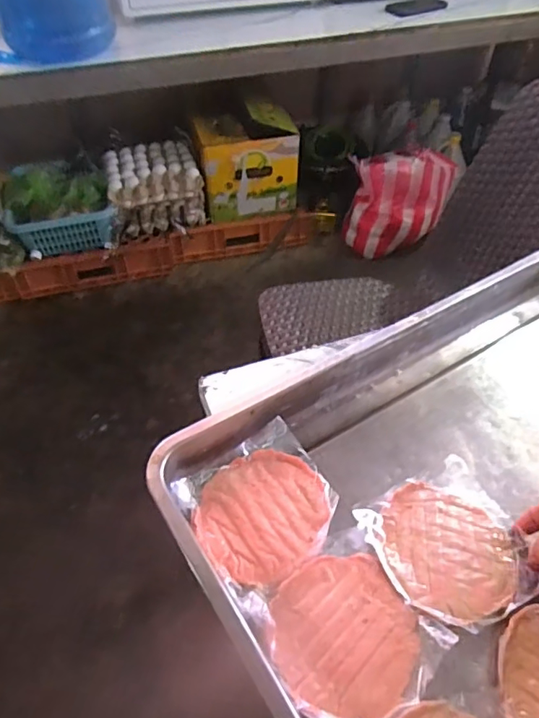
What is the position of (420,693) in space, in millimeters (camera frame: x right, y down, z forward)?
(102, 226, 352)

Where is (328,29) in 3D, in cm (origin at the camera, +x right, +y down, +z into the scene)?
(15.4, -86.1, 136.6)

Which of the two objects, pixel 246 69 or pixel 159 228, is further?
pixel 159 228

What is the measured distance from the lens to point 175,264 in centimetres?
166.7

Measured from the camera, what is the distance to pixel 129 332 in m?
1.67

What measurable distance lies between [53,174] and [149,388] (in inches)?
28.19

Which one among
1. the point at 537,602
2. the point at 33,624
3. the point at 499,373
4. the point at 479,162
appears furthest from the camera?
the point at 33,624

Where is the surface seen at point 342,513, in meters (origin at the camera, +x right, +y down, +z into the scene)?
(0.061, 0.129, 0.436)

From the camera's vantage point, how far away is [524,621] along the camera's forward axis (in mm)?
384

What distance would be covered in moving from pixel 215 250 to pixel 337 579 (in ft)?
4.64

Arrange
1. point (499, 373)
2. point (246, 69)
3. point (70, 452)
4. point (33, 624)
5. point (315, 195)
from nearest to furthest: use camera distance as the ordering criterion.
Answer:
point (499, 373)
point (33, 624)
point (246, 69)
point (70, 452)
point (315, 195)

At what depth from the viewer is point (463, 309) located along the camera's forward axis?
0.57 metres

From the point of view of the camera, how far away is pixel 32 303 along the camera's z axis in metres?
1.58

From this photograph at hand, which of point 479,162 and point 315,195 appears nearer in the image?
point 479,162

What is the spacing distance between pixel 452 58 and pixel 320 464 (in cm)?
223.8

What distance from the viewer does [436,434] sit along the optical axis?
1.663ft

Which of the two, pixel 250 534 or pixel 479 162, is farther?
pixel 479 162

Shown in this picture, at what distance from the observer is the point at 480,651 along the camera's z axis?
0.38 metres

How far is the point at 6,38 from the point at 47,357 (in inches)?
32.89

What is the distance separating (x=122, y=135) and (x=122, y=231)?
330mm

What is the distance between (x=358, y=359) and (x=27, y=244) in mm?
1333

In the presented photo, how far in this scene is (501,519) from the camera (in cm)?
43.7

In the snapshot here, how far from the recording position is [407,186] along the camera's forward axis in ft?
5.37
